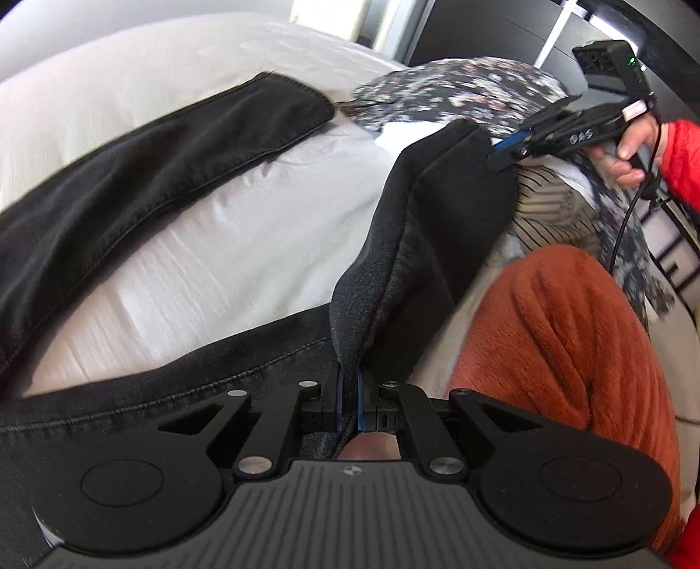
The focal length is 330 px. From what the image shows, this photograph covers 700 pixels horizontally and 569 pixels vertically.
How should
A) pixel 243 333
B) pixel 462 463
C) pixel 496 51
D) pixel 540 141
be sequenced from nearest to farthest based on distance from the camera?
1. pixel 462 463
2. pixel 243 333
3. pixel 540 141
4. pixel 496 51

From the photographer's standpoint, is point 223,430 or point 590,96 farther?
point 590,96

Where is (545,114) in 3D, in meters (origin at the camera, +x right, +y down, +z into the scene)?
(0.195, -0.177, 0.247)

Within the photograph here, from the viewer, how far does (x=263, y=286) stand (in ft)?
0.737

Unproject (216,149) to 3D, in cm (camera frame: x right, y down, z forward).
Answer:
(-13.2, -13.8, 27.8)

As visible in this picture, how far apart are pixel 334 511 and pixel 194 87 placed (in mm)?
522

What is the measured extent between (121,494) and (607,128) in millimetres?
343

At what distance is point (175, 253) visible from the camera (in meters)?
0.218

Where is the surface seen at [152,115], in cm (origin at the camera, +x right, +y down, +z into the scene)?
(-25.1, -22.1, 31.0)

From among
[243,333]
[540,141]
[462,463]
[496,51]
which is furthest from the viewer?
[496,51]

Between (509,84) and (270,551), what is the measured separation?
498mm

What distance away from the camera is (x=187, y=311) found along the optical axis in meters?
0.197

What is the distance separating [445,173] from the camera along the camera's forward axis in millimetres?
247

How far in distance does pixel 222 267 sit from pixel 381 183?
19.2 cm

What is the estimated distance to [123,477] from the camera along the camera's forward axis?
0.045m

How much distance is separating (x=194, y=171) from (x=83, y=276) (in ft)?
0.442

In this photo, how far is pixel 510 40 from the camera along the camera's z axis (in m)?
1.072

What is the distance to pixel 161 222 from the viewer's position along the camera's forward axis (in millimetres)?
230

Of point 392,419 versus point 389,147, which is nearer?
point 392,419

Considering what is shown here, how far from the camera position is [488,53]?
3.920ft

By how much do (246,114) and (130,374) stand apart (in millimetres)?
306

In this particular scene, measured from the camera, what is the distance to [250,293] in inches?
8.60
